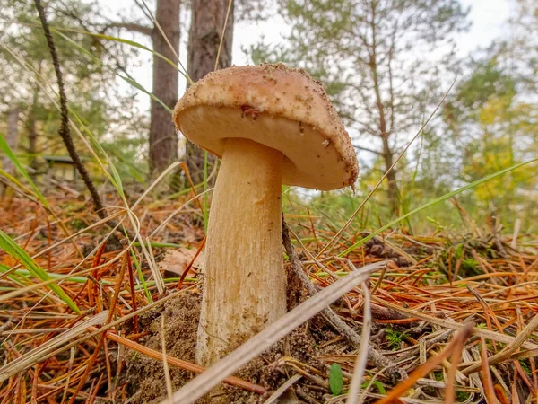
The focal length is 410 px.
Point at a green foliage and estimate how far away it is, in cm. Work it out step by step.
Position in the image: (335, 379)
Edges: (335, 364), (336, 395)
Size in the image = sqrt((336 - 335)**2 + (395 - 364)**2) = 31 px
Actual size ~ 1.2 cm
Depth = focal length * actual size / size in the image = 410 * 1.2 / 31 = 15.9 cm
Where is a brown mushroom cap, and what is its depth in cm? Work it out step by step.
Position in the image: (271, 121)
Edges: (188, 89), (355, 155)
Size in the image = sqrt((355 - 188)**2 + (155 - 89)**2) = 180 px
Actual size ~ 7.6 cm
Depth = focal length * actual size / size in the image = 410 * 7.6 / 180 = 17.3 cm
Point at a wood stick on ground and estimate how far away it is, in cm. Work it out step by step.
Position in the image: (334, 316)
Edges: (282, 217), (394, 379)
Size in the image = sqrt((394 - 282)**2 + (379 - 217)**2) = 197 px
Actual size ~ 8.9 cm
Depth = focal length * actual size / size in the image = 410 * 8.9 / 197 = 18.5 cm
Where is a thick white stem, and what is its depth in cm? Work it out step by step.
Position in the image: (243, 250)
Edges: (227, 353), (255, 143)
Size in the image = sqrt((255 - 227)**2 + (353 - 143)**2) = 212 px
Actual size ~ 10.3 cm
Depth = focal length * actual size / size in the image = 410 * 10.3 / 212 = 19.9 cm
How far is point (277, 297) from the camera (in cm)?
20.0
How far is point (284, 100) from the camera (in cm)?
16.3
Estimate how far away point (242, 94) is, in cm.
16.3
